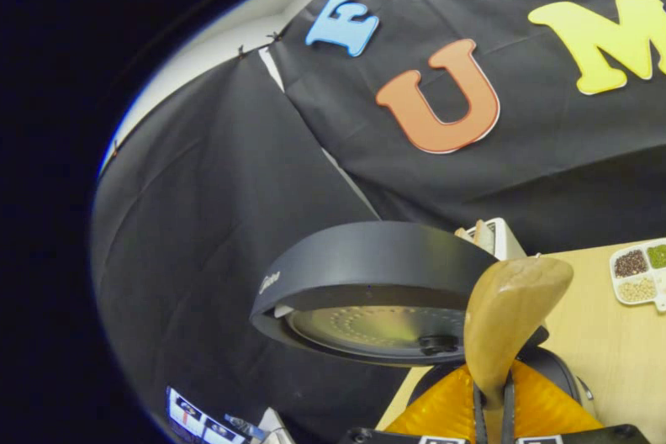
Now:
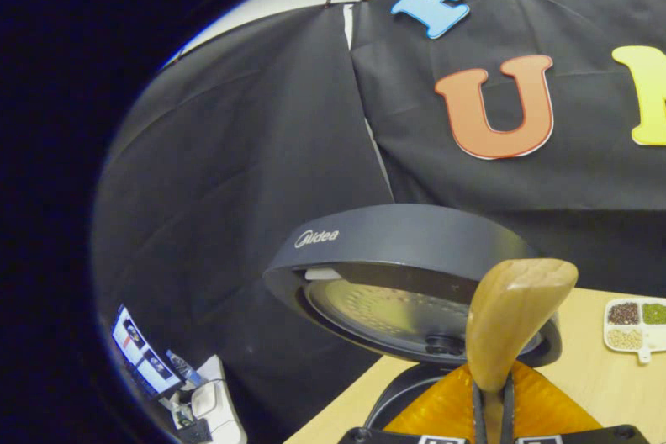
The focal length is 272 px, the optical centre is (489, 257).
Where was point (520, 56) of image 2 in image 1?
[443, 47]
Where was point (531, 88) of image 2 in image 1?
[464, 73]
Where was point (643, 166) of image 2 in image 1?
[601, 113]
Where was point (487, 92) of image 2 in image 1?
[425, 90]
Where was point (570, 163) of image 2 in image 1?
[528, 132]
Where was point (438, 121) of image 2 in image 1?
[391, 131]
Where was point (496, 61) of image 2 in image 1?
[423, 59]
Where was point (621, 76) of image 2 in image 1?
[545, 36]
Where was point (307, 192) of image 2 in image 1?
[296, 233]
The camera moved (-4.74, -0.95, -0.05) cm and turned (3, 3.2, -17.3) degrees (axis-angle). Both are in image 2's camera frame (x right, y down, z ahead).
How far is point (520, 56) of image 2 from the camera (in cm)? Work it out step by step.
In image 1: (443, 47)
Lens distortion: too large to triangulate
Depth ≈ 52.1 cm
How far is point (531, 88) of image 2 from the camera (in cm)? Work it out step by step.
In image 1: (464, 73)
Lens distortion: too large to triangulate
Depth ≈ 56.9 cm
